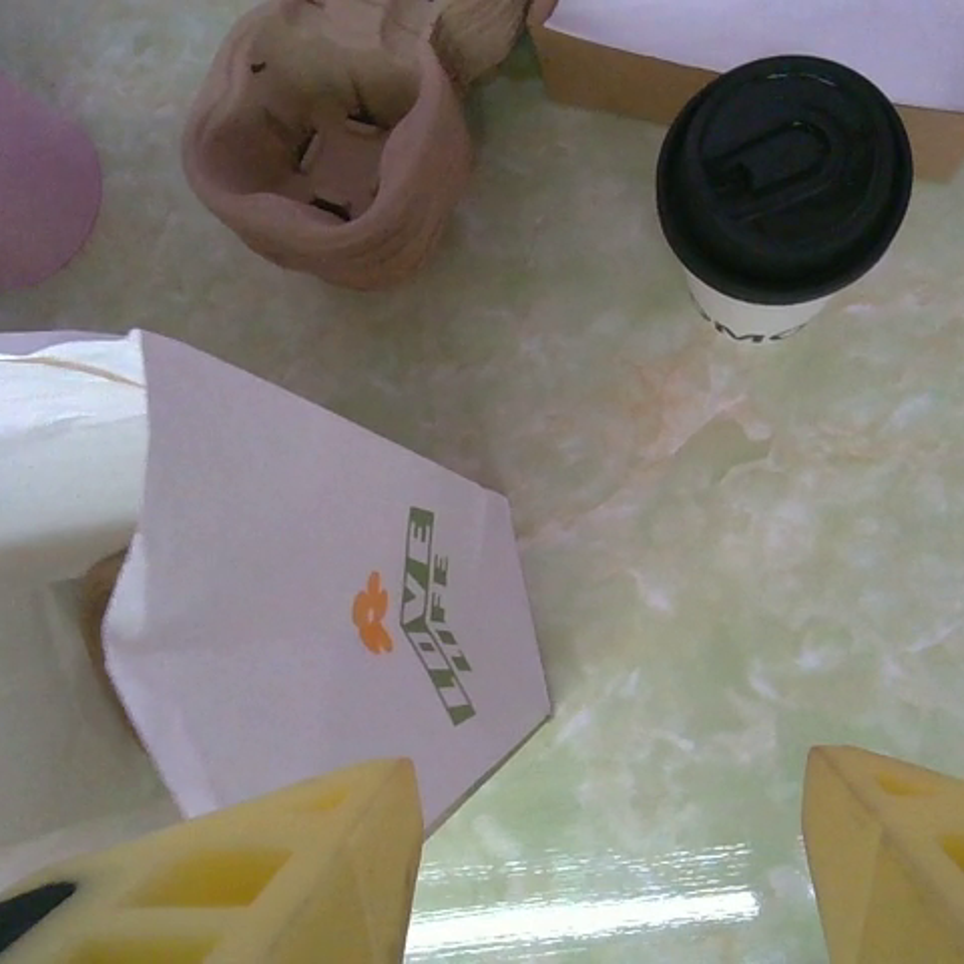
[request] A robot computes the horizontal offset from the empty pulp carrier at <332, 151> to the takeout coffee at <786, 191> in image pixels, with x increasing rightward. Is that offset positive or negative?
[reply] positive
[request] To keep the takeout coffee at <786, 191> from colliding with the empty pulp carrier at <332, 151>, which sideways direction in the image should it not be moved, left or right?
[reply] left
